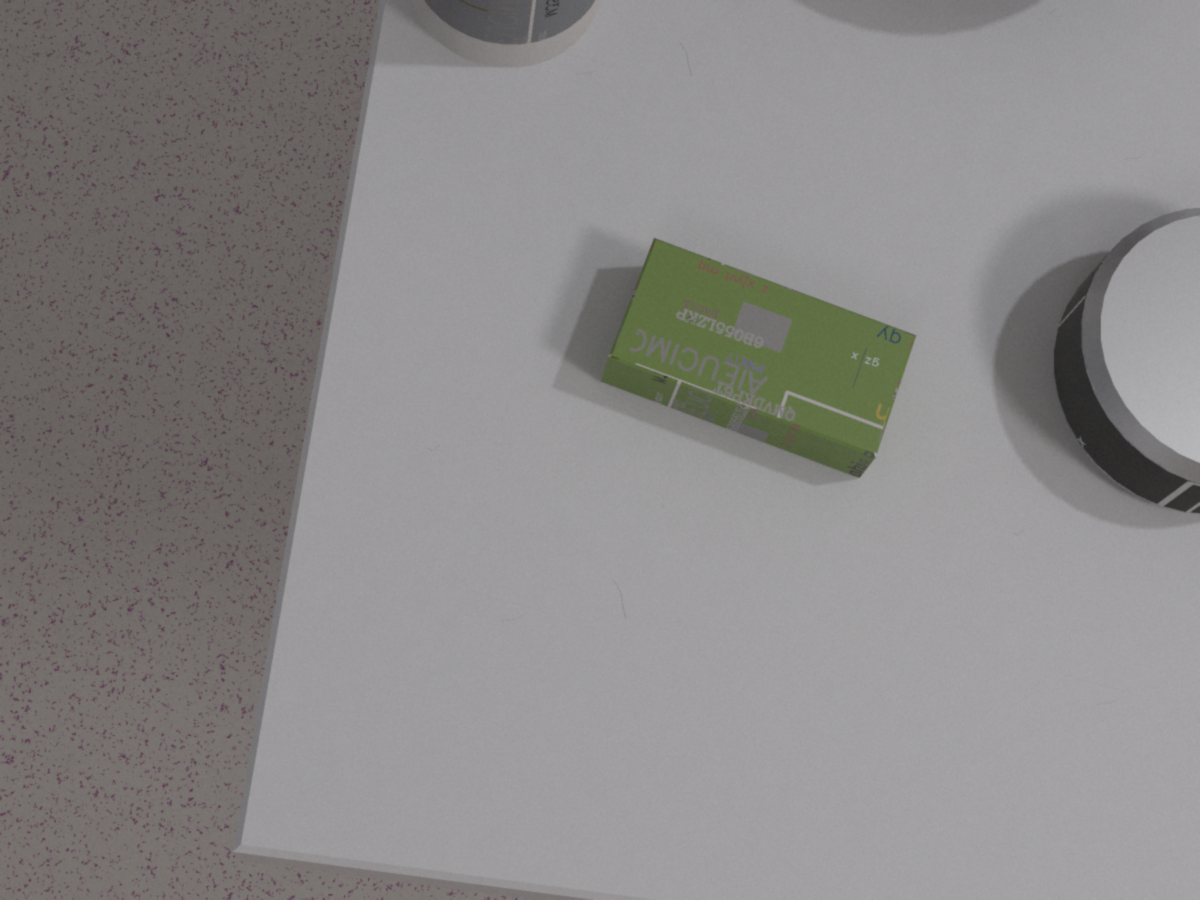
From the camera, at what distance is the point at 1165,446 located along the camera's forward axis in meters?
0.571

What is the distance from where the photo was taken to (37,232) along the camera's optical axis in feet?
5.117

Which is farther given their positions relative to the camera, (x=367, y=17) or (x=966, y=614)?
(x=367, y=17)

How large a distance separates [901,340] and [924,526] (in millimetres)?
54

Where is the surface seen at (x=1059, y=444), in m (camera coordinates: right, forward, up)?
(0.135, 0.605, 0.002)

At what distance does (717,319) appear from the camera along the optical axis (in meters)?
0.582

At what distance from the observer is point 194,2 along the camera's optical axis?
162.6 cm

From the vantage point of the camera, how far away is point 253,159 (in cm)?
159.3

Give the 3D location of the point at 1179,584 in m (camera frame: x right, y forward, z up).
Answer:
(0.167, 0.597, -0.039)

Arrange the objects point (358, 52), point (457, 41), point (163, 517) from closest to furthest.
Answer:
point (457, 41) → point (163, 517) → point (358, 52)

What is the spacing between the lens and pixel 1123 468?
1.933ft

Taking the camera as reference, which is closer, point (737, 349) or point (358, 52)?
point (737, 349)

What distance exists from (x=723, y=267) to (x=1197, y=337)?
13.5 centimetres

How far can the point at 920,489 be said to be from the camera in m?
0.597

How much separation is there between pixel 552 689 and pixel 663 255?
126mm

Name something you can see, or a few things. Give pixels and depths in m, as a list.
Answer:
- box (759, 358): 0.580 m

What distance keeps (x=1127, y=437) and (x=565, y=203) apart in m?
0.176

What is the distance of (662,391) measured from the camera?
0.586m
